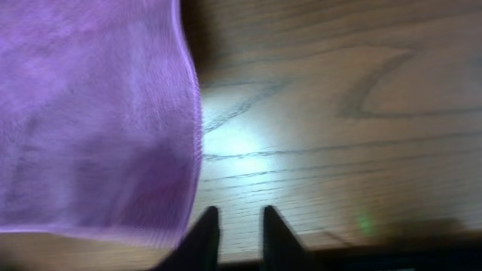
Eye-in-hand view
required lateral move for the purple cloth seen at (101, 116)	left
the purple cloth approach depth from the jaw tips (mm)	119
